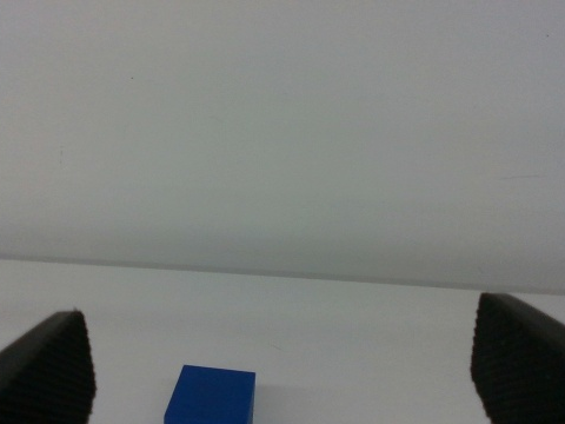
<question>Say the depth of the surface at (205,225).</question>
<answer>about 63.7 centimeters</answer>
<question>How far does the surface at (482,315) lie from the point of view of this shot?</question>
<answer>about 11.7 centimeters</answer>
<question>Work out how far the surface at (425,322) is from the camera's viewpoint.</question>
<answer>about 54.7 centimeters</answer>
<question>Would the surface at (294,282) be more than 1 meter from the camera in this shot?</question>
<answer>no</answer>
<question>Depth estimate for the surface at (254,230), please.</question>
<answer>about 64.2 centimeters</answer>
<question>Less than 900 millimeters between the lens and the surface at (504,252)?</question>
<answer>yes</answer>
